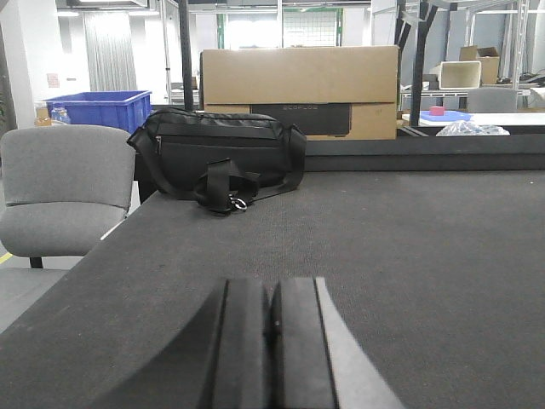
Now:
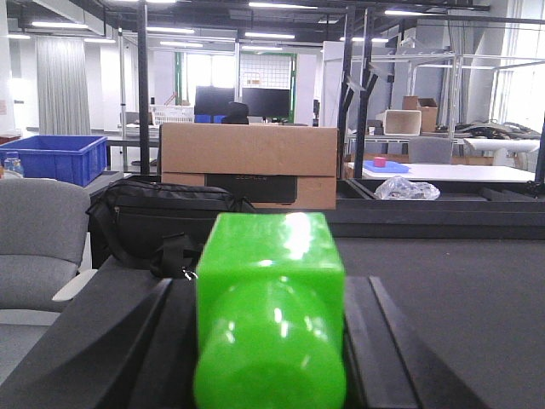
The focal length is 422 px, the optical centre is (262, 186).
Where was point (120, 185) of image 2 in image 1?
[161, 112]
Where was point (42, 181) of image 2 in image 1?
[87, 127]
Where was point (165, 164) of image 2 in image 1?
[207, 97]
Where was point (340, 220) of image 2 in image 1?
[402, 151]
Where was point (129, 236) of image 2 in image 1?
[173, 166]
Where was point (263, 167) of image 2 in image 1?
[313, 95]
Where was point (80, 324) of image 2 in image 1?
[123, 244]
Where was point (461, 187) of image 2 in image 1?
[533, 131]
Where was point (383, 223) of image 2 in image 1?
[452, 154]
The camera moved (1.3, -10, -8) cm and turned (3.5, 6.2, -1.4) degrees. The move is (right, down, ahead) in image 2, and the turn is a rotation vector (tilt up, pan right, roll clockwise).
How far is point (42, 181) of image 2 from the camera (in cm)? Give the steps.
Same point in image 1: (87, 127)
Lens distortion: small
Without the rotation = (87, 127) rotated by (-3.5, -6.2, 1.4) degrees = (34, 146)
Shift in y = 146 − 181 = -35 px
Pixels from centre = 146 − 186 = -40 px
Depth = (focal length × move down − pixels from centre × move ahead) ÷ shift = (422 × (-10) − (-40) × (-8)) ÷ (-35) = (-4220 − 320) ÷ (-35) = -4540 ÷ (-35) = 129.7 cm
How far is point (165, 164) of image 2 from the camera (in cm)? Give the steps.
Same point in image 1: (207, 97)
Lens distortion: small
Without the rotation = (207, 97) rotated by (-3.5, -6.2, 1.4) degrees = (163, 120)
Shift in y = 120 − 164 = -44 px
Pixels from centre = 120 − 186 = -66 px
Depth = (focal length × move down − pixels from centre × move ahead) ÷ shift = (422 × (-10) − (-66) × (-8)) ÷ (-44) = (-4220 − 528) ÷ (-44) = -4748 ÷ (-44) = 107.9 cm
